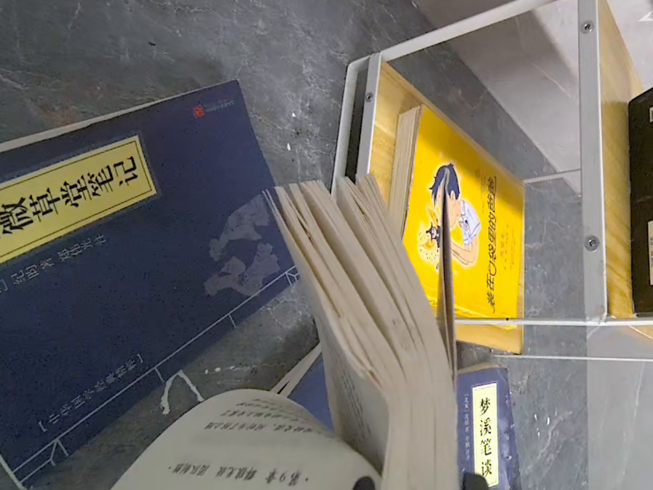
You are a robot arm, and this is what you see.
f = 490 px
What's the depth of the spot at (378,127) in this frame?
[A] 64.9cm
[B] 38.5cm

B

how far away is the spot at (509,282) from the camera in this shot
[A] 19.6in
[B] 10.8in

A

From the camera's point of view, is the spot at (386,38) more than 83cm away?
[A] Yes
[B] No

B

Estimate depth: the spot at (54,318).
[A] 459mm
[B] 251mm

B

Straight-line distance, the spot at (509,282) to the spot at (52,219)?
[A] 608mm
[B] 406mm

B

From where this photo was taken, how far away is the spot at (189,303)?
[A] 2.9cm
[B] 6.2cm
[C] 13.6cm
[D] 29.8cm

D

